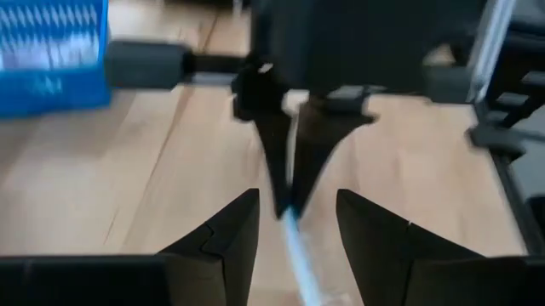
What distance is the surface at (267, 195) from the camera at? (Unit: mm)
240 millimetres
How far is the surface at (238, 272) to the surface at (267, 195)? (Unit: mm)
166 millimetres
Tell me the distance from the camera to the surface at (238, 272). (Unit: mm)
73 millimetres
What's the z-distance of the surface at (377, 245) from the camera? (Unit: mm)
72 millimetres
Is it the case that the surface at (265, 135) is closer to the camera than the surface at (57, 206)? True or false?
true
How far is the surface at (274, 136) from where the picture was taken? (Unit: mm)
144 millimetres
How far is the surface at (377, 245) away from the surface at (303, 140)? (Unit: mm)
93 millimetres
